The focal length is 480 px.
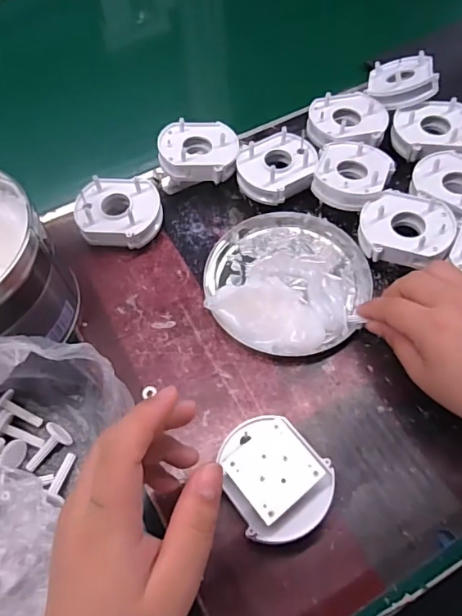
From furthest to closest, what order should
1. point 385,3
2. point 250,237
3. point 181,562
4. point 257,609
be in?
point 385,3
point 250,237
point 257,609
point 181,562

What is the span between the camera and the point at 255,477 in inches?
11.05

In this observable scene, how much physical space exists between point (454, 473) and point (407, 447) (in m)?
0.031

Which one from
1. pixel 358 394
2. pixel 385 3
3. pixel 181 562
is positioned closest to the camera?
pixel 181 562

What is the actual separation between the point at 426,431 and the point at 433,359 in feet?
0.213

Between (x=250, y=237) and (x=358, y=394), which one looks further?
(x=250, y=237)

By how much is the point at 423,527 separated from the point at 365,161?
283mm

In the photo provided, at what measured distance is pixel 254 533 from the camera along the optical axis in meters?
0.283

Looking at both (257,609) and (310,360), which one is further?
(310,360)

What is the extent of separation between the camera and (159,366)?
361 millimetres

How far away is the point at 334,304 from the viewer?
37.7 cm

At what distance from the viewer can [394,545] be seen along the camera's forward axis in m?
0.301

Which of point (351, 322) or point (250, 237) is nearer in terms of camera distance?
point (351, 322)

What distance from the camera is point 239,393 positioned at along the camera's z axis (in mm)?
349

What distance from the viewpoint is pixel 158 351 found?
36.5 centimetres

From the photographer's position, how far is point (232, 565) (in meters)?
0.299

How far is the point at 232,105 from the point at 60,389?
2.623 ft

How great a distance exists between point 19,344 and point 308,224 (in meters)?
0.247

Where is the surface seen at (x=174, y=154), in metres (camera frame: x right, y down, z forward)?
(-0.049, -0.134, 0.416)

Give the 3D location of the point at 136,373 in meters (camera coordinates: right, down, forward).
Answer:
(-0.070, 0.049, 0.358)

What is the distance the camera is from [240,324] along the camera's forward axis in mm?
359

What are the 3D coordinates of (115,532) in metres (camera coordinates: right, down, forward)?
(-0.047, 0.092, 0.201)

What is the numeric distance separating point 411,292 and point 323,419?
0.105m
